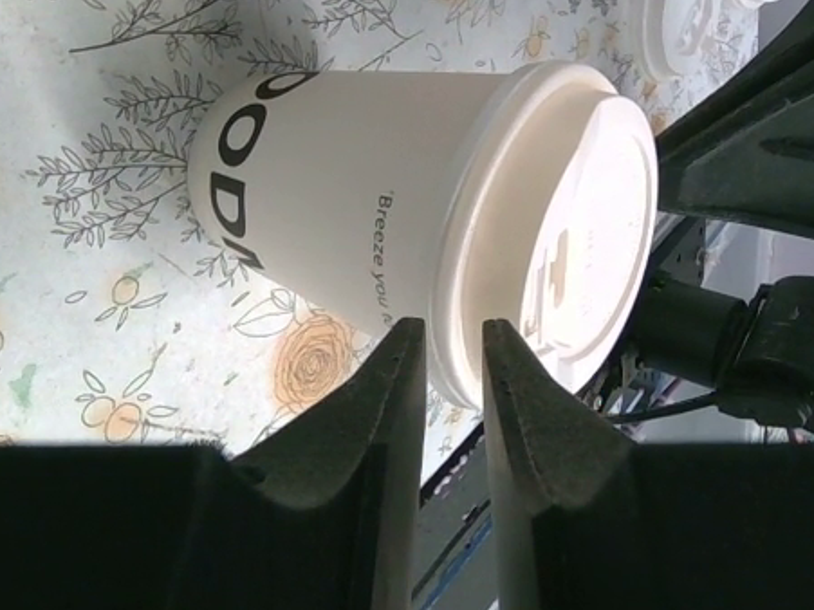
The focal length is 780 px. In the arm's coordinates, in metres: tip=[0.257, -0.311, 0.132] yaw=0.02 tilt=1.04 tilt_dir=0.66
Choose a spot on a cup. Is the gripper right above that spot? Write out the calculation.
Cup: pixel (434, 197)
Where the gripper would land: (113, 209)
Offset right in the image ≈ 0.013 m
Offset up in the image ≈ 0.019 m
Image right, in the arm's axes = (cos(yaw), sin(yaw)) = (cos(0.02), sin(0.02)) = (1.000, 0.020)
Image up, in the arm's axes = (-sin(yaw), cos(yaw)) = (-0.020, 1.000)
Move = offset right × image right + offset up × image up = 0.013 × (1.000, 0.020) + 0.019 × (-0.020, 1.000) = (0.013, 0.019) m
Goal = tip + move = (0.257, -0.311) + (0.013, 0.019) = (0.270, -0.292) m
Distance to move = √(0.013² + 0.019²) = 0.023 m
Lined up (within 0.02 m)? 0.023 ≥ 0.02, so no
